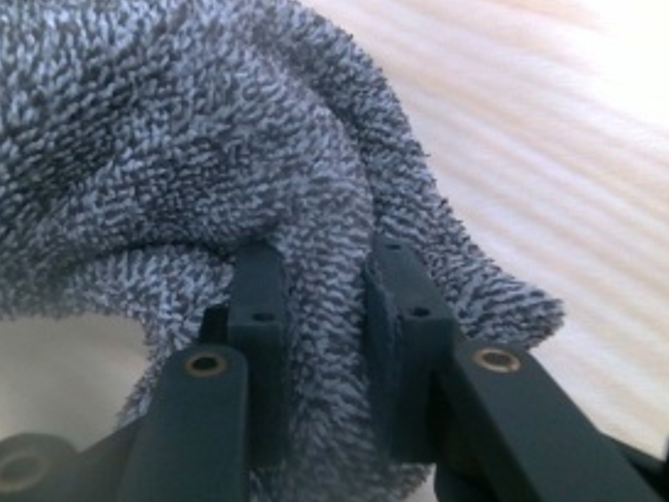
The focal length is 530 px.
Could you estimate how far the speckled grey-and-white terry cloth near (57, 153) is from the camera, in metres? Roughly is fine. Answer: About 0.08 m
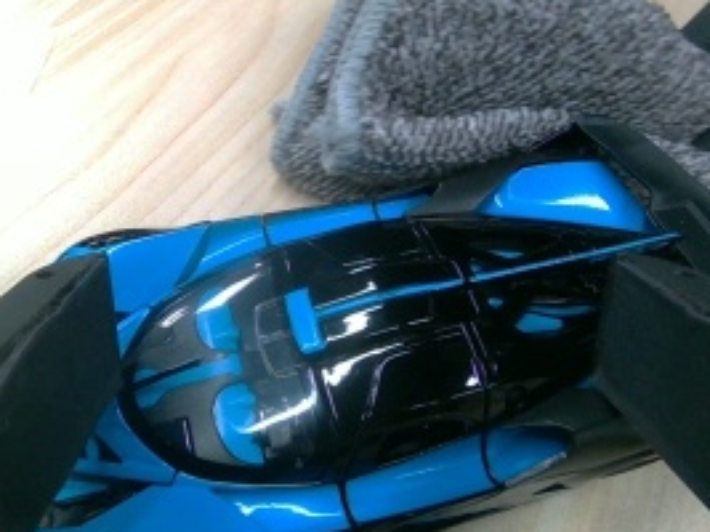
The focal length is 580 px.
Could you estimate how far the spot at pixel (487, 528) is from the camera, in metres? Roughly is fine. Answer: About 0.11 m
